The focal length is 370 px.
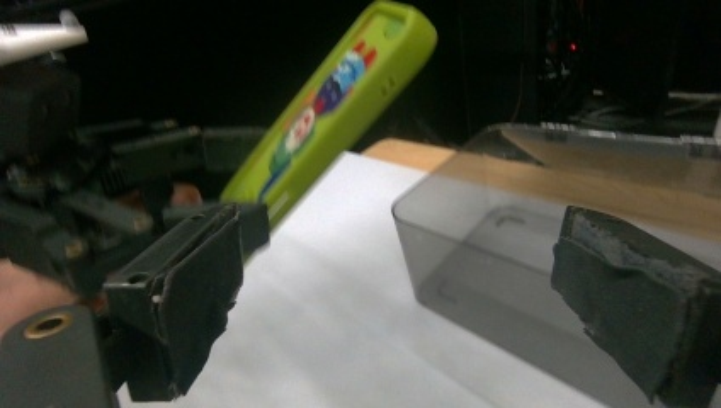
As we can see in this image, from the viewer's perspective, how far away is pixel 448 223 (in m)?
0.361

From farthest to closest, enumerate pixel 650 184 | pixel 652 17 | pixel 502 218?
pixel 652 17 > pixel 502 218 > pixel 650 184

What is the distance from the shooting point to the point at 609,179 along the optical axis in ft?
1.083

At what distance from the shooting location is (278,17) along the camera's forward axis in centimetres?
106.8

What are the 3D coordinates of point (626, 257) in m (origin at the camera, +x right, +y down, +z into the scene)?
(0.050, 0.010, 0.068)

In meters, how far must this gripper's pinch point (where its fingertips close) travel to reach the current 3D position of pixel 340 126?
0.052

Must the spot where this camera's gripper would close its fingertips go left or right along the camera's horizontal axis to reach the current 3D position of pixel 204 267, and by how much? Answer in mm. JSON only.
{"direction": "left", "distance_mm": 39}

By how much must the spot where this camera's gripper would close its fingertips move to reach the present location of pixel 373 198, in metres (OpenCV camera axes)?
(0.009, -0.014, 0.391)

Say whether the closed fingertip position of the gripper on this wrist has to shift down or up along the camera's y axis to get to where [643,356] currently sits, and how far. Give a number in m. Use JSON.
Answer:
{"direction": "down", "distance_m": 0.021}

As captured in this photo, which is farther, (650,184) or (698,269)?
(650,184)

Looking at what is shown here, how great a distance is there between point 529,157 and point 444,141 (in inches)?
54.35

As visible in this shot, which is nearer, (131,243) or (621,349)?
(621,349)

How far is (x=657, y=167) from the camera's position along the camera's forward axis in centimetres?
29.5

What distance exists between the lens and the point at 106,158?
0.187 m

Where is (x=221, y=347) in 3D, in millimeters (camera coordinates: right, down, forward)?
(-131, 137, 350)

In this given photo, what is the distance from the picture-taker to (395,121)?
1.525 metres

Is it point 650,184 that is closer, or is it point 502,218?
point 650,184

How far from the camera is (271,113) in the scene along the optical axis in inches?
44.28

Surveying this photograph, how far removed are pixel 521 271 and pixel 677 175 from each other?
180mm

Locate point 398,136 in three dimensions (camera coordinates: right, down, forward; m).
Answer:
(0.165, -0.282, 1.567)

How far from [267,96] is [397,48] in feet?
3.421

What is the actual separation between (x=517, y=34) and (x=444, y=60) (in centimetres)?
31.1

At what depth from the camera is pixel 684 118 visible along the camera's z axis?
1560mm

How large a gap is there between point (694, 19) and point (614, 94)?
1.409 ft

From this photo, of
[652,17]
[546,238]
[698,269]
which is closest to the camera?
[698,269]

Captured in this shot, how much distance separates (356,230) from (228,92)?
76.7 cm

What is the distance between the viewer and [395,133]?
5.071ft
